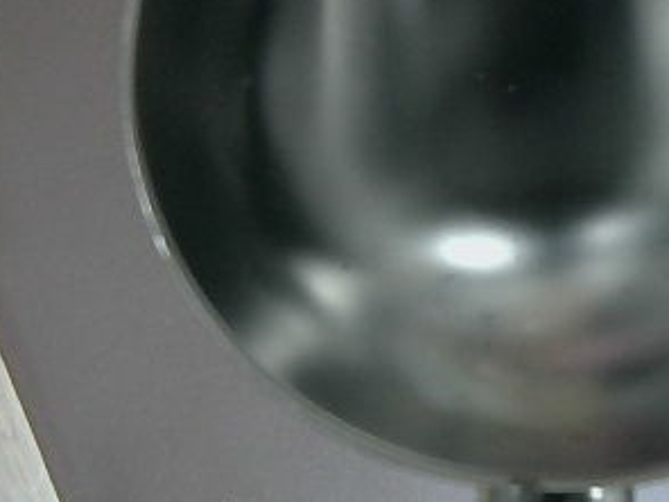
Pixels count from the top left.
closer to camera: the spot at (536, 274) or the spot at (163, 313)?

the spot at (536, 274)

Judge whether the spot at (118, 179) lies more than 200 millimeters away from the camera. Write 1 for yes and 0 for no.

1

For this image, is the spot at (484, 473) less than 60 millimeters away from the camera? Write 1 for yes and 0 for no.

0

